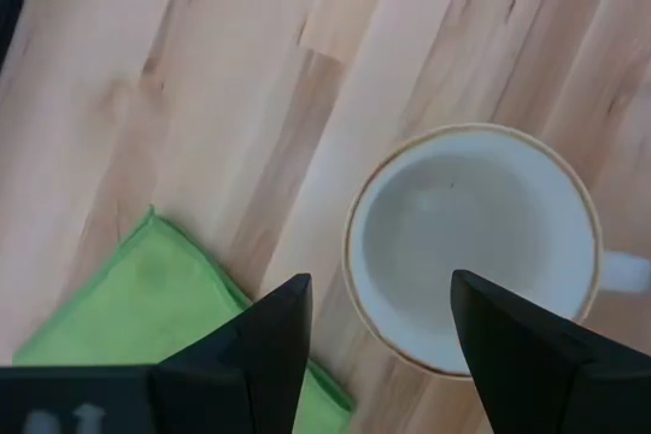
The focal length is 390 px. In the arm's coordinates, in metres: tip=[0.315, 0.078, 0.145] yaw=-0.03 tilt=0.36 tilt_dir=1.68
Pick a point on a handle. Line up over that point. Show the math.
Handle: at (627, 269)
Spot straight below the gripper: (372, 252)
Gap right in the picture ≈ 0.166 m
Gap up in the picture ≈ -0.011 m
Picture right, in the arm's axes = (cos(yaw), sin(yaw)) = (cos(-0.03), sin(-0.03)) = (1.000, -0.030)
Picture up, in the arm's axes = (-sin(yaw), cos(yaw)) = (0.030, 1.000)
Move = gap right × picture right + gap up × picture up = 0.166 × (1.000, -0.030) + (-0.011) × (0.030, 1.000) = (0.166, -0.016) m
Target = tip + move = (0.315, 0.078) + (0.166, -0.016) = (0.481, 0.062) m
Distance to move = √(0.166² + (-0.016)²) = 0.167 m
Lined up to begin with (within 0.02 m)? 0.167 ≥ 0.02, so no
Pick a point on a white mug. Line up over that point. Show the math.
White mug: at (473, 203)
Spot straight below the gripper: (372, 252)
Gap right in the picture ≈ 0.066 m
Gap up in the picture ≈ 0.033 m
Picture right, in the arm's axes = (cos(yaw), sin(yaw)) = (cos(-0.03), sin(-0.03)) = (1.000, -0.030)
Picture up, in the arm's axes = (-sin(yaw), cos(yaw)) = (0.030, 1.000)
Move = gap right × picture right + gap up × picture up = 0.066 × (1.000, -0.030) + 0.033 × (0.030, 1.000) = (0.067, 0.031) m
Target = tip + move = (0.315, 0.078) + (0.067, 0.031) = (0.382, 0.109) m
Distance to move = √(0.067² + 0.031²) = 0.074 m
Lined up to begin with (within 0.02 m)? 0.074 ≥ 0.02, so no
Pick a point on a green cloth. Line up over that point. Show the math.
Green cloth: at (162, 295)
Spot straight below the gripper: (372, 252)
Gap right in the picture ≈ -0.139 m
Gap up in the picture ≈ -0.028 m
Picture right, in the arm's axes = (cos(yaw), sin(yaw)) = (cos(-0.03), sin(-0.03)) = (1.000, -0.030)
Picture up, in the arm's axes = (-sin(yaw), cos(yaw)) = (0.030, 1.000)
Move = gap right × picture right + gap up × picture up = -0.139 × (1.000, -0.030) + (-0.028) × (0.030, 1.000) = (-0.140, -0.024) m
Target = tip + move = (0.315, 0.078) + (-0.140, -0.024) = (0.175, 0.054) m
Distance to move = √((-0.140)² + (-0.024)²) = 0.142 m
Lined up to begin with (within 0.02 m)? 0.142 ≥ 0.02, so no
